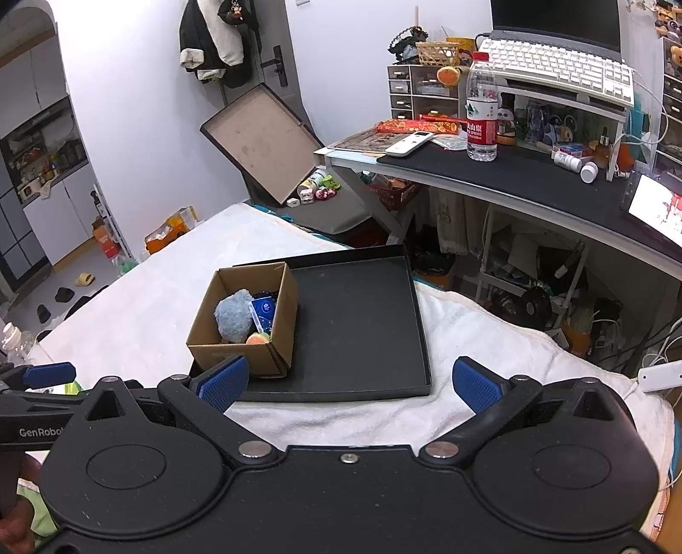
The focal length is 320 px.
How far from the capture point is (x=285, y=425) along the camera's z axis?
0.443 meters

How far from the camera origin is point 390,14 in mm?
746

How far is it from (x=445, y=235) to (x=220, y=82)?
167.5 cm

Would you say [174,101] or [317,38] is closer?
[317,38]

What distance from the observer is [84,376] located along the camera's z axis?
54.1cm

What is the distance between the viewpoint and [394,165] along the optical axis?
572 mm

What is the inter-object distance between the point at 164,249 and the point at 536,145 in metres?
1.136

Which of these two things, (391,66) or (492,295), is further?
(492,295)

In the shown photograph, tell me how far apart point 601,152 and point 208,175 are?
77.54 inches

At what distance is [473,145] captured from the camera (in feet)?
1.771

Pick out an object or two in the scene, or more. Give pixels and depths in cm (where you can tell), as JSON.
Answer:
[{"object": "small cardboard box", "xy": [272, 361], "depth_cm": 47.1}, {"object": "blue tissue pack", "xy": [262, 313], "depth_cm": 54.9}, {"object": "small orange soft toy", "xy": [257, 338]}, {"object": "fluffy blue-grey ball", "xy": [233, 315], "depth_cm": 53.4}, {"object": "black tray", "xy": [362, 324], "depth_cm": 58.3}]

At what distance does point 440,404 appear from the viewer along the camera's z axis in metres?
0.441

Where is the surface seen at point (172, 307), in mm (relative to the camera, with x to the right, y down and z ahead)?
(-436, 61, 697)

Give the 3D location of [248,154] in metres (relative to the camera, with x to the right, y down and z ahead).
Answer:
(-0.355, -0.453, 1.014)

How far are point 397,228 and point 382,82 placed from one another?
530 millimetres

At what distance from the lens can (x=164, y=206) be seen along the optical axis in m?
1.632

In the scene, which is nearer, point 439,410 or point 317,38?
point 439,410

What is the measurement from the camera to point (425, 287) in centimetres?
62.2
